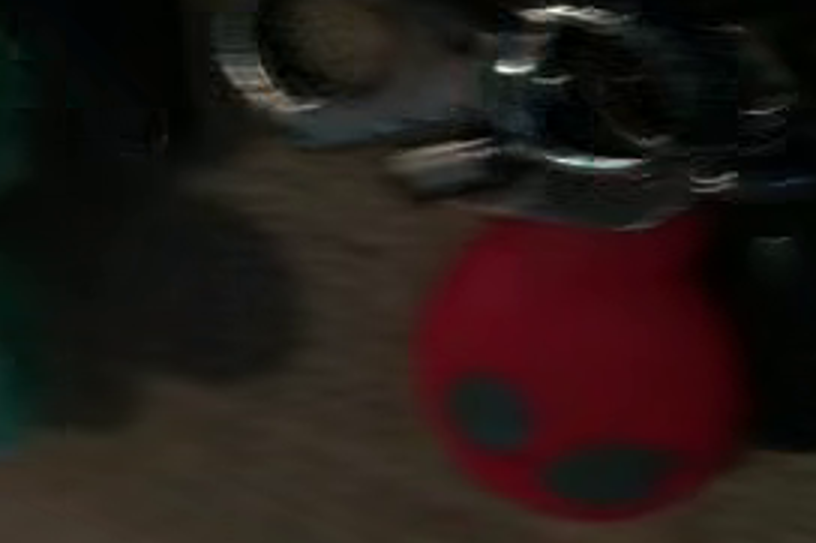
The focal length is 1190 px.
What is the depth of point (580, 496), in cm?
13.6
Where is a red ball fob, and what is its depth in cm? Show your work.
Location: (580, 358)
Edges: (418, 374), (742, 364)
Size in the image = sqrt((742 - 418)^2 + (374 - 364)^2) = 324 px
True size: about 3.6 cm
Distance = focal length * true size / size in the image = 1190 * 3.6 / 324 = 13.2 cm
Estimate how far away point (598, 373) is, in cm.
12.5
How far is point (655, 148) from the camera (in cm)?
11.2
